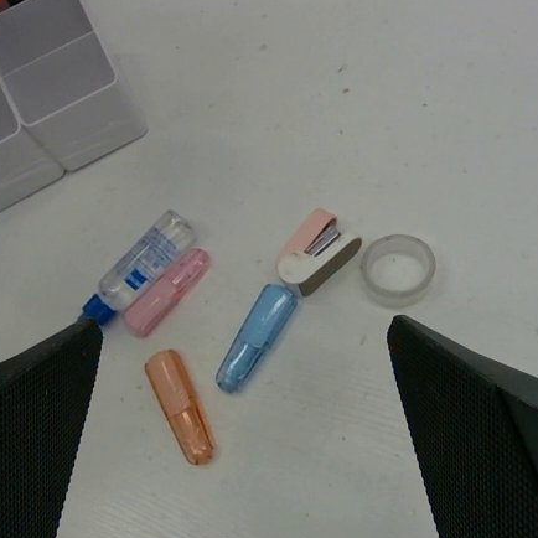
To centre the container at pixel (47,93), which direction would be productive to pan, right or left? Left.
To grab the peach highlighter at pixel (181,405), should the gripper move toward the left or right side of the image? Left.
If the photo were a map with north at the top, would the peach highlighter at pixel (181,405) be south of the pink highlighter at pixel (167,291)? Yes.
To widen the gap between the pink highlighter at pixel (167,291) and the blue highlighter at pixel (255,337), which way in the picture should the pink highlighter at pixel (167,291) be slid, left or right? Left.
